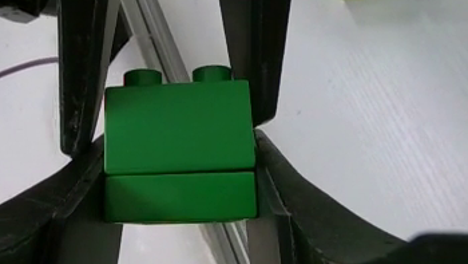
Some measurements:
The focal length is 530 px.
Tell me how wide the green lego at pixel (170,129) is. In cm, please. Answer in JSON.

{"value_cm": 1.9}

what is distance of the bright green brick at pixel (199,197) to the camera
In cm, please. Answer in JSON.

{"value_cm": 10.7}

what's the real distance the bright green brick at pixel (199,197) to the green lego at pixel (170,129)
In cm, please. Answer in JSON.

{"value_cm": 1.5}

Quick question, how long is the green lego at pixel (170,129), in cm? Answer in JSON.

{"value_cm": 3.0}

